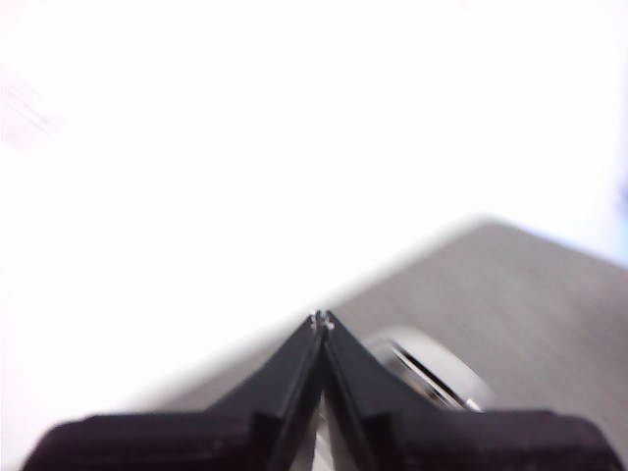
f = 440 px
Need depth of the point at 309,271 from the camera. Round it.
37 in
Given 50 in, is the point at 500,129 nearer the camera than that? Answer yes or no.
yes
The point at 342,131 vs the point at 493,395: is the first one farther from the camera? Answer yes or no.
yes
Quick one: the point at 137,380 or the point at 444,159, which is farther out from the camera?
the point at 444,159
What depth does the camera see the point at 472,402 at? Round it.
19 in
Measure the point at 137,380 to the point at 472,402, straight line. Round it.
23 in
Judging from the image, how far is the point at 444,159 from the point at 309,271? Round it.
15 in
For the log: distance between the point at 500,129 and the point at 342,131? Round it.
16 in
